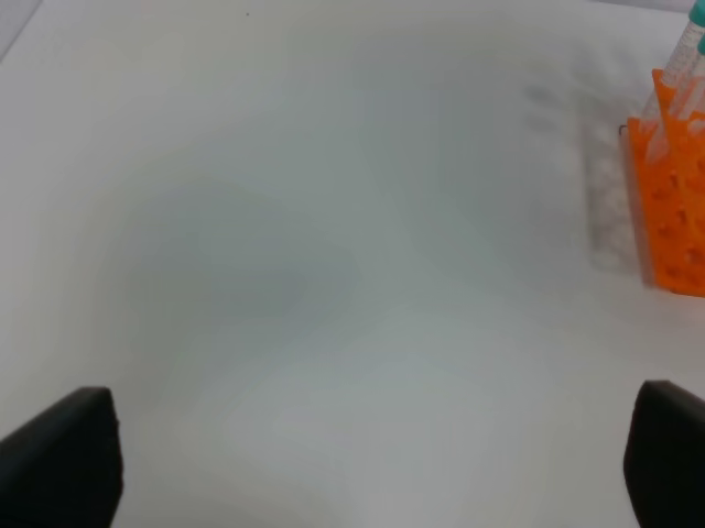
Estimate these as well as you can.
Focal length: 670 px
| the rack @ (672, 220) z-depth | 47.3 cm |
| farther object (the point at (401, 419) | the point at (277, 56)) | the point at (277, 56) |
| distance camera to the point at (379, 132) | 54.2 cm |
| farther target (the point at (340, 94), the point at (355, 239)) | the point at (340, 94) |
